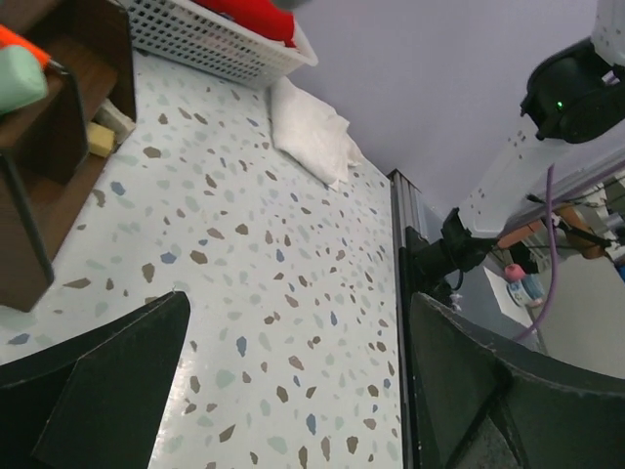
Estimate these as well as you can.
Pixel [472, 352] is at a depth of 3.5 inches.
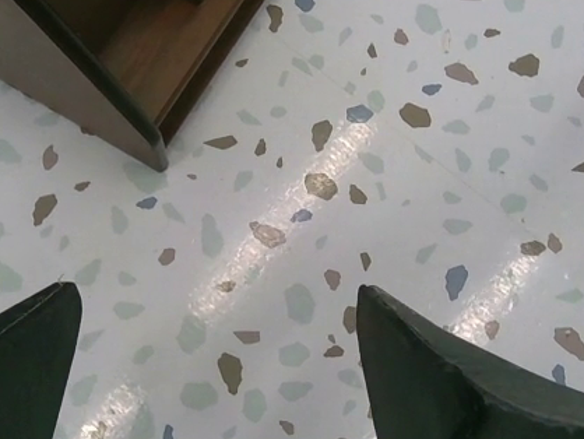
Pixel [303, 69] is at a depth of 12.7 inches.
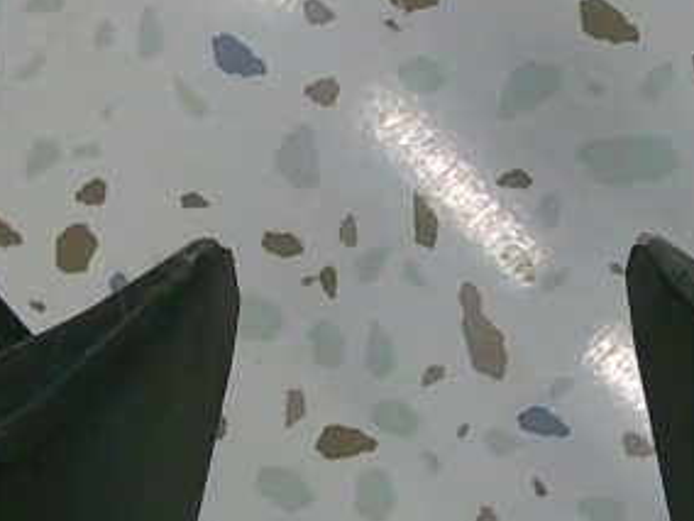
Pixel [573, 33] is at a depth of 10.6 inches.
